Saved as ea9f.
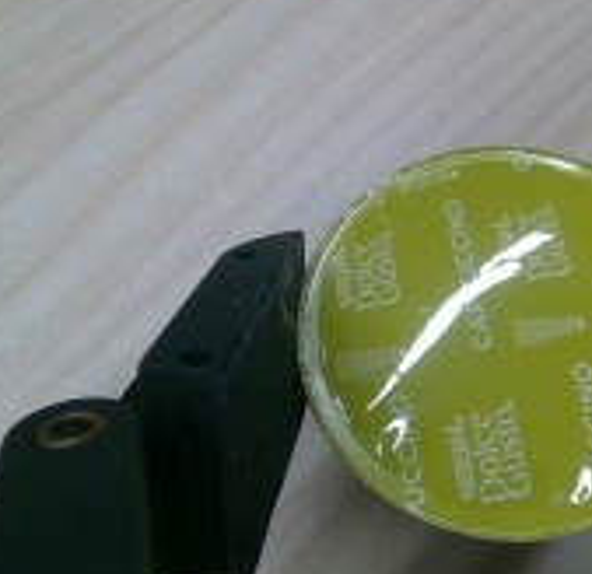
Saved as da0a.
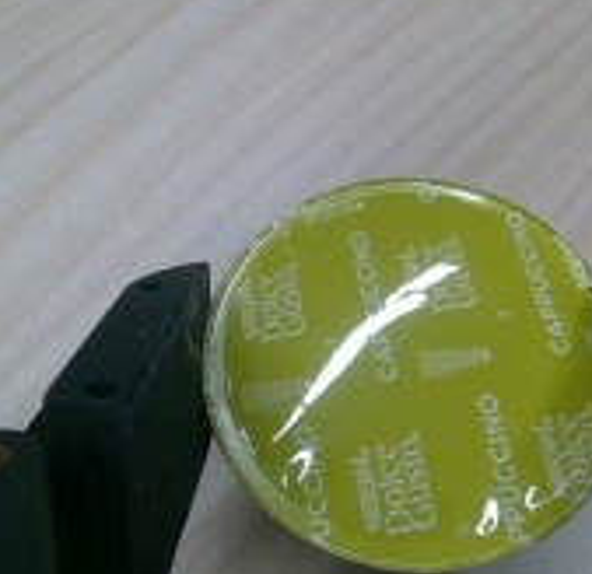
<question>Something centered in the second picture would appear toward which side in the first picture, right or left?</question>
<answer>Right.</answer>
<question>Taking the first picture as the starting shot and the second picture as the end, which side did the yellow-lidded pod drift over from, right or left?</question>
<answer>Right.</answer>
